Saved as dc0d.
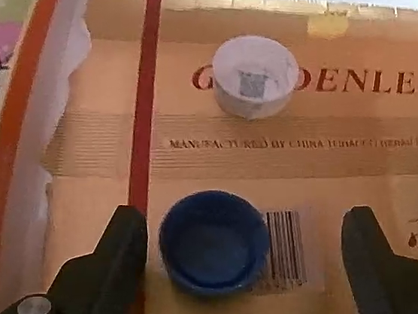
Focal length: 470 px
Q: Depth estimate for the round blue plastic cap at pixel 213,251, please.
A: 12.6 cm
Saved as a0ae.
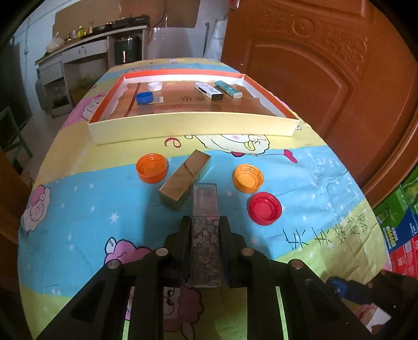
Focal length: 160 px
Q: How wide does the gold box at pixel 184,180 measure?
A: 2.0 cm
